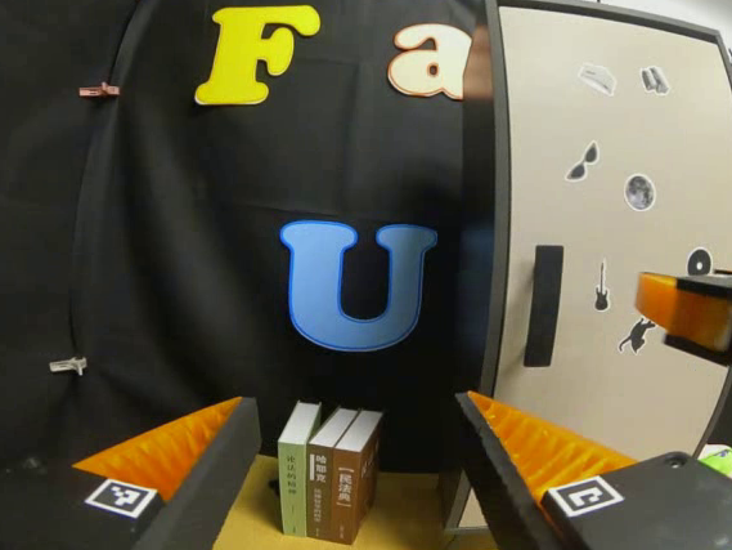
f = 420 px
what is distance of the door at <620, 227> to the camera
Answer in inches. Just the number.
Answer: 15.5
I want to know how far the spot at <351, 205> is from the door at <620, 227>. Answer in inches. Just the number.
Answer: 21.6
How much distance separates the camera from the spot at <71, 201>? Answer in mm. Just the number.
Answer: 680
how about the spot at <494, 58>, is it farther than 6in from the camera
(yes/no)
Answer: yes
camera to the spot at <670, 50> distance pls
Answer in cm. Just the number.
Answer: 36.3
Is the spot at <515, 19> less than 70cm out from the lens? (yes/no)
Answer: yes
